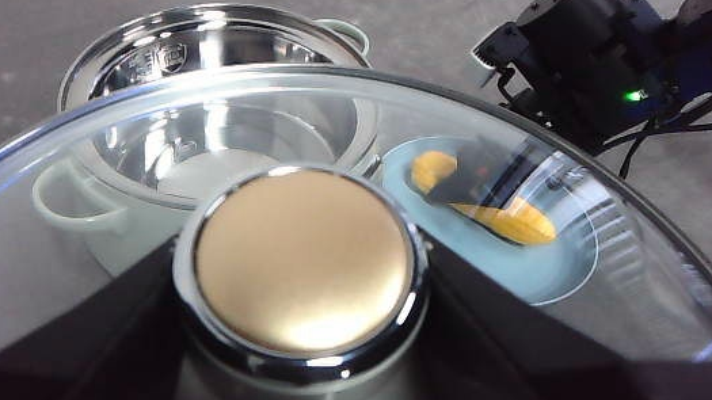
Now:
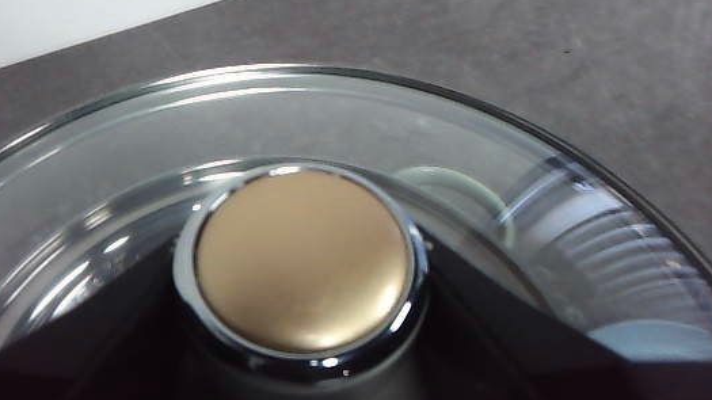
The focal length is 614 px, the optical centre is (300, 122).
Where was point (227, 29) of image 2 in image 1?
out of view
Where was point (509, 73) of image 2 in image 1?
[422, 3]
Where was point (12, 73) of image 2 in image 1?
out of view
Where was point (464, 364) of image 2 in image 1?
on the gripper
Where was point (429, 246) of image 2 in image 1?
on the gripper
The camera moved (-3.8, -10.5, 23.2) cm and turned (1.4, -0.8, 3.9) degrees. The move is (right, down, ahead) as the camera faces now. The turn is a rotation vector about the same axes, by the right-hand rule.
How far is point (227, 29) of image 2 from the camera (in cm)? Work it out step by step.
In image 1: out of view, so can't triangulate
Estimated depth: about 67.1 cm
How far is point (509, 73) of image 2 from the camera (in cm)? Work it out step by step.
In image 1: (422, 3)
Lens distortion: small
Without the rotation = (422, 3) rotated by (-1.4, 0.8, -3.9) degrees = (422, 10)
Shift in x = 422 - 509 = -87 px
Pixels from centre = 422 - 300 = 122 px
Depth = (focal length * move right - pixels from centre * move ahead) / shift = (614 * (-3.8) - 122 * 23.2) / (-87) = (-2333.2 - 2830.4) / (-87) = -5163.6 / (-87) = 59.4 cm
